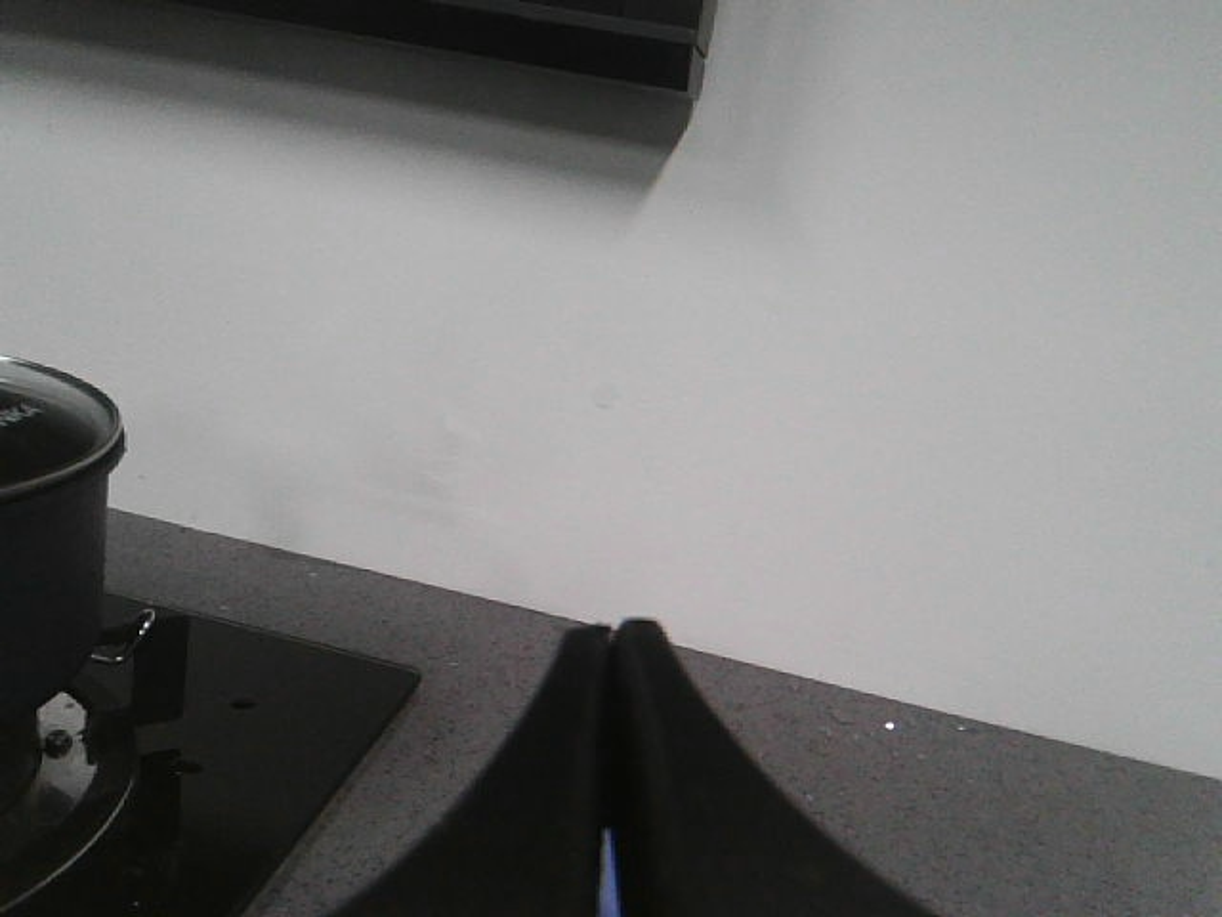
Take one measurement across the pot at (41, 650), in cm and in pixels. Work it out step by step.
True size ≈ 12.1 cm
Edge pixels: (62, 373), (62, 688)
Size in pixels = 688 − 373 = 315 px
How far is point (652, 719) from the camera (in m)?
0.09
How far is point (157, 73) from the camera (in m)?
0.54
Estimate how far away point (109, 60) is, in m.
0.54
